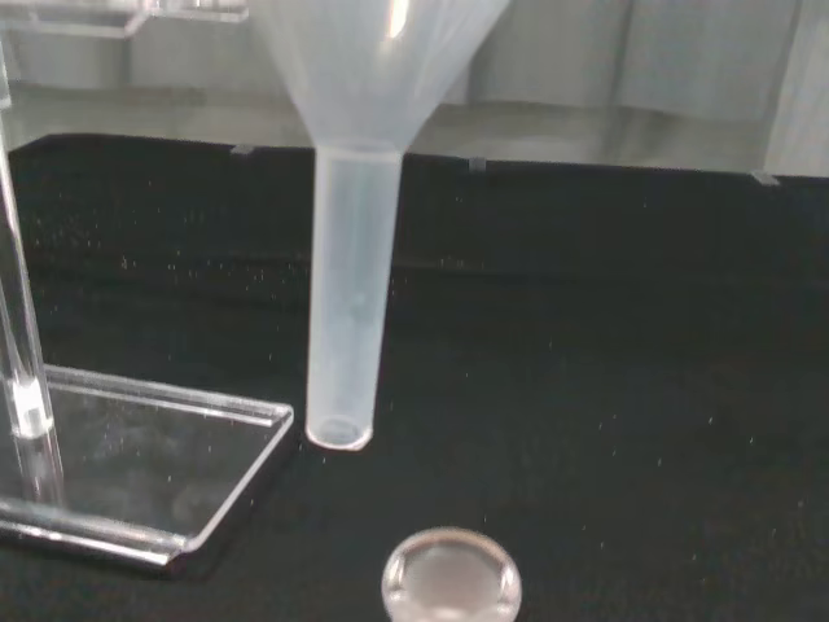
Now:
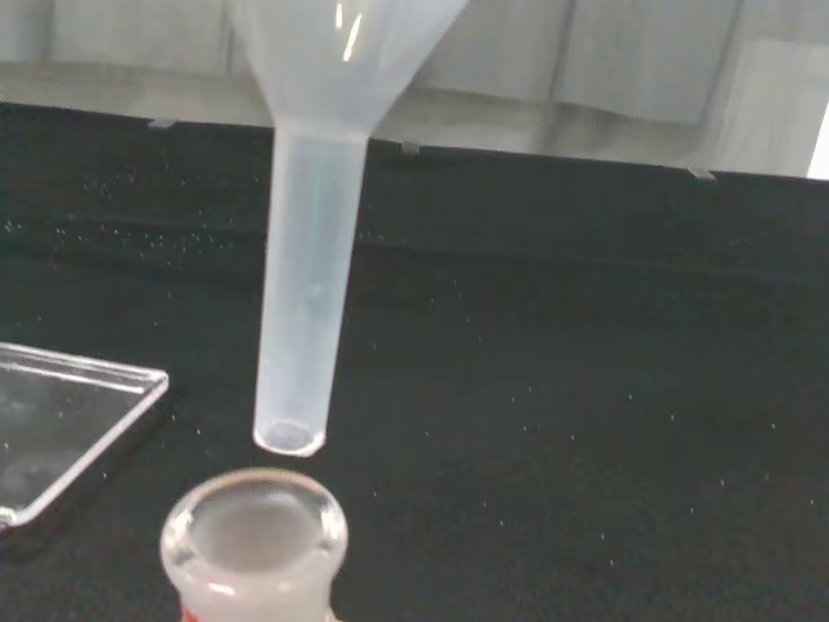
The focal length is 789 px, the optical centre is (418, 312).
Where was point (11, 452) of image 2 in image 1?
[174, 485]
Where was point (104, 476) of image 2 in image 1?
[251, 503]
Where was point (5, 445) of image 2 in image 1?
[169, 478]
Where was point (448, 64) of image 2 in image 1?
[507, 73]
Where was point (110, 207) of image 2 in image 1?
[211, 241]
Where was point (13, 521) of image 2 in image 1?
[186, 548]
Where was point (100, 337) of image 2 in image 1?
[225, 372]
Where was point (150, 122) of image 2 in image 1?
[232, 148]
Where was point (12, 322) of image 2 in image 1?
[147, 359]
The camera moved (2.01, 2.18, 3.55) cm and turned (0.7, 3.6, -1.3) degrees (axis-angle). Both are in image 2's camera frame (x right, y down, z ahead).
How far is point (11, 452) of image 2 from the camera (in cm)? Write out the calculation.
In image 1: (174, 485)
Lens distortion: small
With the camera's turn undone = (174, 485) rotated by (-0.7, -3.6, 1.3) degrees = (114, 493)
Shift in x = 114 − 11 = 103 px
Pixels from centre = 114 − 418 = -304 px
Depth = (focal length × move right − pixels from centre × move ahead) / shift = (789 × 2.01 − (-304) × 3.55) / 103 = (1585.89 − (-1079.2)) / 103 = 2665.09 / 103 = 25.9 cm
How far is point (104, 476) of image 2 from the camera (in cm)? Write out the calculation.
In image 1: (251, 503)
Lens distortion: small
With the camera's turn undone = (251, 503) rotated by (-0.7, -3.6, 1.3) degrees = (193, 512)
Shift in x = 193 − 104 = 89 px
Pixels from centre = 193 − 418 = -225 px
Depth = (focal length × move right − pixels from centre × move ahead) / shift = (789 × 2.01 − (-225) × 3.55) / 89 = (1585.89 − (-798.75)) / 89 = 2384.64 / 89 = 26.8 cm
